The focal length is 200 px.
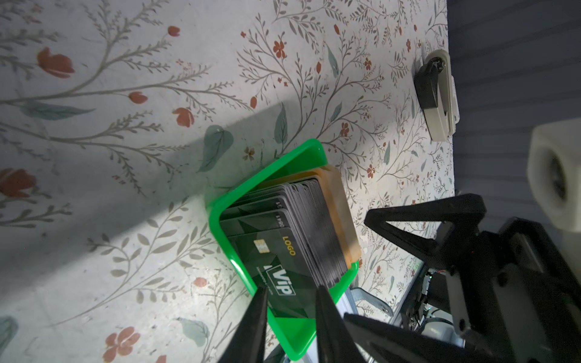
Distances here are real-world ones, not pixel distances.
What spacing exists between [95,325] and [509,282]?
0.737 ft

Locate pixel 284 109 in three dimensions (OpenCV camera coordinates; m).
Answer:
(-0.005, -0.059, 0.179)

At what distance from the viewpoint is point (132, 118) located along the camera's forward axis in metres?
0.113

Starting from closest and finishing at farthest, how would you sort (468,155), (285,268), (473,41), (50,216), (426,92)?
1. (50,216)
2. (285,268)
3. (426,92)
4. (473,41)
5. (468,155)

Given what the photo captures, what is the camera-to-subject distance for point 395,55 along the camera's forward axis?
0.297 meters

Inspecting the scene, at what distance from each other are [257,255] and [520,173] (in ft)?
2.173

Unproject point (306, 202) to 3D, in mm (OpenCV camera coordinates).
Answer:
(11, 13, 138)

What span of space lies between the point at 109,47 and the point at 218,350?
0.196 metres

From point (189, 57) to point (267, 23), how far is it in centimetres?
7.2

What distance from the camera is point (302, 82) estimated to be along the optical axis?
18.9cm

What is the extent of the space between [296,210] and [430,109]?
1.193 ft

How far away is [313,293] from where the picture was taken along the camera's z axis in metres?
0.149

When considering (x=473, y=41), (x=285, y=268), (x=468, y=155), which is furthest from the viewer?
(x=468, y=155)

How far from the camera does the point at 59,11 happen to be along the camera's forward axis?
0.309 ft

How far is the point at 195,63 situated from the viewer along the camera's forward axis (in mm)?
131

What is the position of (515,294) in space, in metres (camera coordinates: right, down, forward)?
(0.116, 0.054, 0.104)

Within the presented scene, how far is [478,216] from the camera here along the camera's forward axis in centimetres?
14.2

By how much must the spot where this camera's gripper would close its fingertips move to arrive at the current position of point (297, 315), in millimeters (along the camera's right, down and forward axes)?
(7, 51, 72)

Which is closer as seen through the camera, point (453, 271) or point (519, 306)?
point (519, 306)

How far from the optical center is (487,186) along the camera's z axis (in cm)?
53.7

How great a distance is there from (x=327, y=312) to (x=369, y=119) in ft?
0.797

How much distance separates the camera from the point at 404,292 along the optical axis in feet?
1.240

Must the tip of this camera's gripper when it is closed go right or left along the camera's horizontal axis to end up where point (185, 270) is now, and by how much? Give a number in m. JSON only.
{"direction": "left", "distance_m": 0.070}

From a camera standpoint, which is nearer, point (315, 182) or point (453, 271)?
point (315, 182)

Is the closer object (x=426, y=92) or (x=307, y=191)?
(x=307, y=191)

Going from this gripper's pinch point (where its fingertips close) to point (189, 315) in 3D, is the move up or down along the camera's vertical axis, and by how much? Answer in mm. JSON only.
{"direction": "down", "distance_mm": 35}

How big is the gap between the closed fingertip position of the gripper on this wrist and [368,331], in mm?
50
